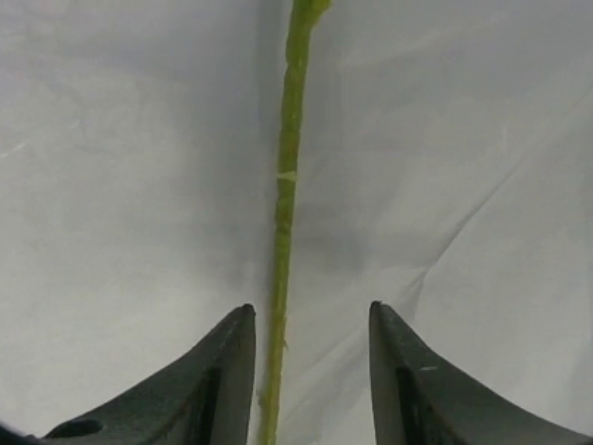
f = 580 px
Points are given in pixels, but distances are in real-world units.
The spot at 102,364 lies at a distance from the spot at 314,131 of about 9 cm.
The spot at 93,44 lies at a distance from the spot at 244,149 of about 4 cm.
The spot at 345,291 lies at a distance from the spot at 443,363 of about 6 cm.
The camera is separated from the spot at 443,363 by 10 cm.
From the viewpoint of this photo, the spot at 102,364 is 17 cm away.
The photo places the spot at 314,131 at a depth of 14 cm.
